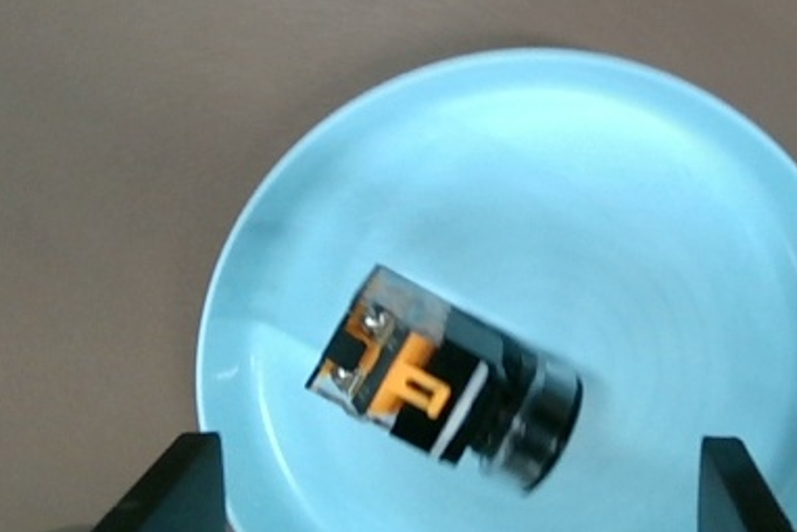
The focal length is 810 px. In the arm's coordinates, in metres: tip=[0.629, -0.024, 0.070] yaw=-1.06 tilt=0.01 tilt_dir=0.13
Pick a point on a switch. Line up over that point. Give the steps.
Switch: pixel (445, 384)
Going straight down, the gripper lands at: (470, 409)
Gap right in the image ~ -0.006 m
Gap up in the image ~ 0.007 m
Image right, in the arm's axes = (cos(yaw), sin(yaw)) = (cos(-1.06), sin(-1.06)) = (0.489, -0.872)
Image up, in the arm's axes = (-sin(yaw), cos(yaw)) = (0.872, 0.489)
Move = gap right * image right + gap up * image up = -0.006 * (0.489, -0.872) + 0.007 * (0.872, 0.489) = (0.003, 0.009) m
Goal = tip + move = (0.629, -0.024) + (0.003, 0.009) = (0.632, -0.015) m
Distance to move = sqrt(0.003**2 + 0.009**2) = 0.009 m
Already lined up (within 0.02 m)? 0.009 < 0.02, so yes
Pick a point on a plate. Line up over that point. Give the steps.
Plate: pixel (672, 207)
Going straight down, the gripper lands at: (470, 409)
Gap right in the image ~ 0.056 m
Gap up in the image ~ 0.047 m
Image right, in the arm's axes = (cos(yaw), sin(yaw)) = (cos(-1.06), sin(-1.06)) = (0.489, -0.872)
Image up, in the arm's axes = (-sin(yaw), cos(yaw)) = (0.872, 0.489)
Move = gap right * image right + gap up * image up = 0.056 * (0.489, -0.872) + 0.047 * (0.872, 0.489) = (0.068, -0.026) m
Goal = tip + move = (0.629, -0.024) + (0.068, -0.026) = (0.697, -0.050) m
Distance to move = sqrt(0.068**2 + (-0.026)**2) = 0.073 m
Already lined up (within 0.02 m)? 0.073 >= 0.02, so no
